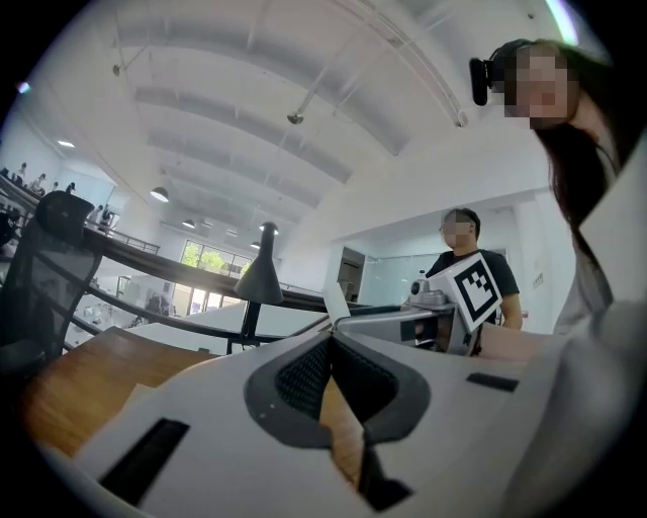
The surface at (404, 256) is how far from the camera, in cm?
about 369.8 cm

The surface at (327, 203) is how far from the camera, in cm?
about 405.0 cm

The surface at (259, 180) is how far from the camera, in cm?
about 370.2 cm

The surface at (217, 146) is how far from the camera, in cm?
about 271.8 cm

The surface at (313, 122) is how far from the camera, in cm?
about 219.9 cm

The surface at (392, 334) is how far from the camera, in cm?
about 12.0 cm

